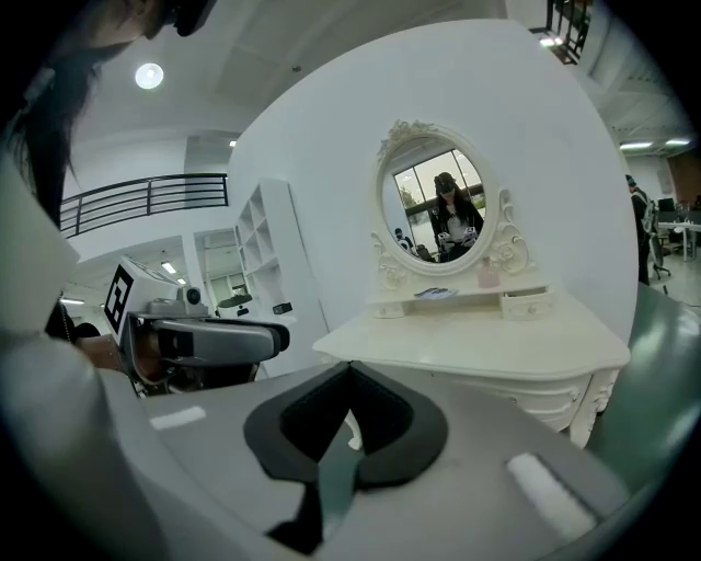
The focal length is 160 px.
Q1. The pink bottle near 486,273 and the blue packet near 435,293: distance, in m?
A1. roughly 0.201m

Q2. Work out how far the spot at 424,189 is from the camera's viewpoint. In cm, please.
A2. roughly 64.1cm

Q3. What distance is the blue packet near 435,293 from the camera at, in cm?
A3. roughly 59.8cm

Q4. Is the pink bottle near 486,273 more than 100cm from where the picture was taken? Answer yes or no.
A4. no

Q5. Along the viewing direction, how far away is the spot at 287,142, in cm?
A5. roughly 115.2cm

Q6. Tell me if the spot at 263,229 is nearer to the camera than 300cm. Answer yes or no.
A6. yes

